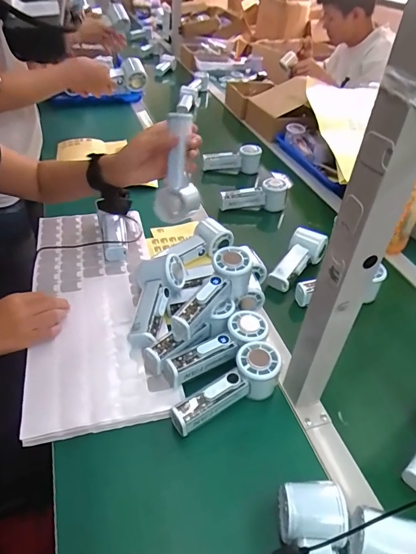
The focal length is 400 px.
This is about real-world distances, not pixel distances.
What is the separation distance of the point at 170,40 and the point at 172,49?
6.4cm

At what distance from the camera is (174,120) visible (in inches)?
22.10

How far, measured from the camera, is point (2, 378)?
0.529m

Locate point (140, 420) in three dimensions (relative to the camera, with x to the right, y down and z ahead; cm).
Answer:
(-8.4, 18.0, 49.6)

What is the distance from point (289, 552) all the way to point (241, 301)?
34.4 centimetres

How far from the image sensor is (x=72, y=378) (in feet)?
1.727

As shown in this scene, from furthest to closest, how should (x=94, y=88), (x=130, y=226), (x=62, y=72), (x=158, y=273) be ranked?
(x=94, y=88)
(x=62, y=72)
(x=130, y=226)
(x=158, y=273)

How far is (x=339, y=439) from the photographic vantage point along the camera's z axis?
0.511 metres

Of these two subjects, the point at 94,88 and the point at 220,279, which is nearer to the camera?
the point at 220,279

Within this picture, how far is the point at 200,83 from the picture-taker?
1.726 metres

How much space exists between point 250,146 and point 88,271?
1.971ft

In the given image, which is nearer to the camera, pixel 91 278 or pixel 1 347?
pixel 1 347

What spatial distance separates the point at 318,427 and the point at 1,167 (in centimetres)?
64.2

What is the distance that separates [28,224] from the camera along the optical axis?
3.225 feet

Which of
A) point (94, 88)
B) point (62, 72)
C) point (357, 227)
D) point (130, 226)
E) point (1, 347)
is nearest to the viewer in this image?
point (357, 227)

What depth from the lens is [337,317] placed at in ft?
1.390

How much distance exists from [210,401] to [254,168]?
0.781 m

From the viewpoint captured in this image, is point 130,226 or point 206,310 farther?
point 130,226

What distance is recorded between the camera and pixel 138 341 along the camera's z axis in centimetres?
56.2

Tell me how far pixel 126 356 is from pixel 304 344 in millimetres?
261

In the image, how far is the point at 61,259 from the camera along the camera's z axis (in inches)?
27.93

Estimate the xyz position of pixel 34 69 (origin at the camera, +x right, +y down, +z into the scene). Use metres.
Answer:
(-0.388, -0.465, 0.887)

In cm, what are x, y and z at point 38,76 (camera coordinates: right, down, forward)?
(-38.3, -45.4, 89.8)
